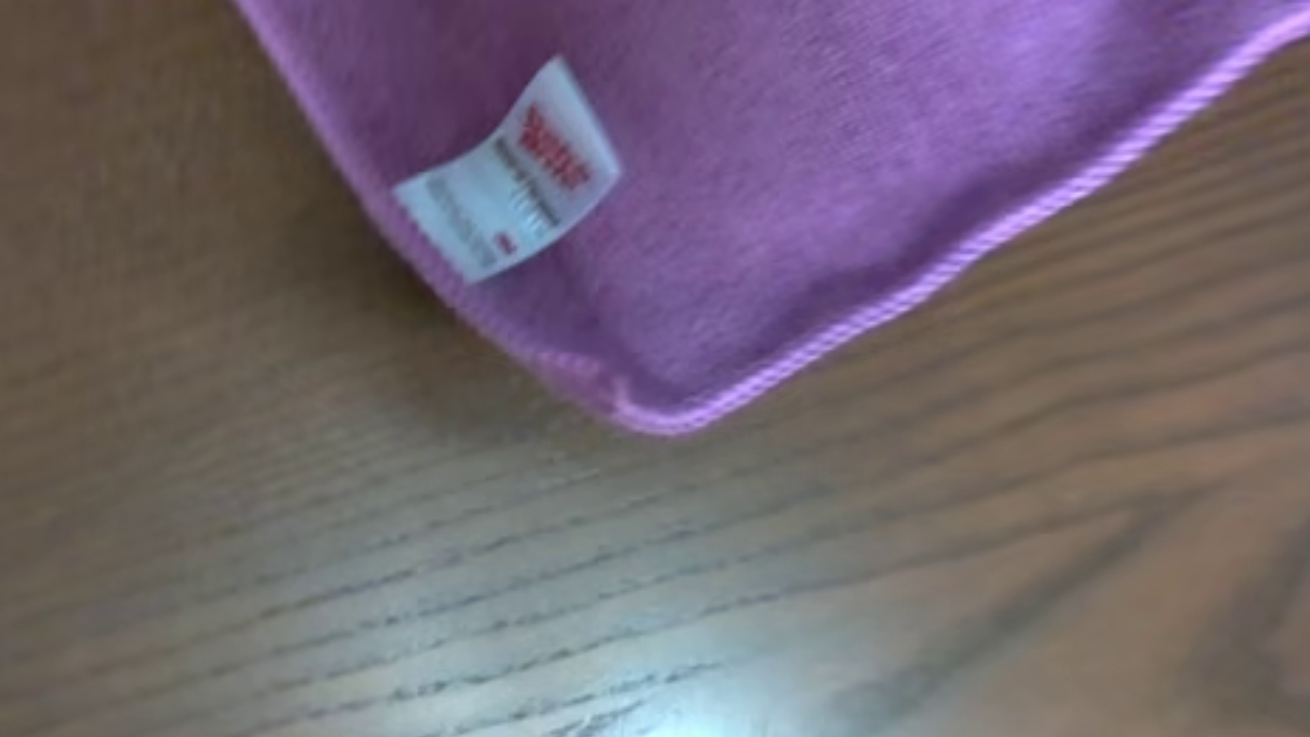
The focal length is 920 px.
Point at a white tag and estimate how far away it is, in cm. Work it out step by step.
Location: (501, 201)
Edge pixels: (438, 245), (595, 116)
Span in the image = sqrt((595 - 438)^2 + (245 - 116)^2) = 203 px
Real span: about 3.3 cm
Depth = focal length * real span / span in the image = 920 * 3.3 / 203 = 15.0 cm
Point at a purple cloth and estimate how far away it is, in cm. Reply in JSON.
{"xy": [859, 131], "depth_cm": 15.4}
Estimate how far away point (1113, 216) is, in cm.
16.2
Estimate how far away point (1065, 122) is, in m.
0.151
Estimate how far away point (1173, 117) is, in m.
0.140
